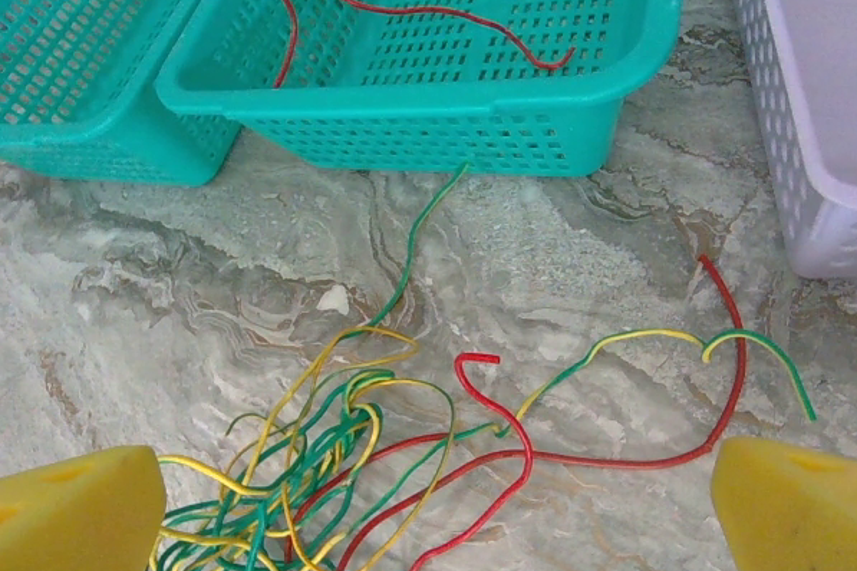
Counting only the direction the gripper points, the pale lilac basket at (833,85) is ahead of the jaw tips by 8.8 inches.
In tool coordinates, the vertical delta from the gripper's pointing axis to the pale lilac basket at (833,85) is 1.2 inches up.
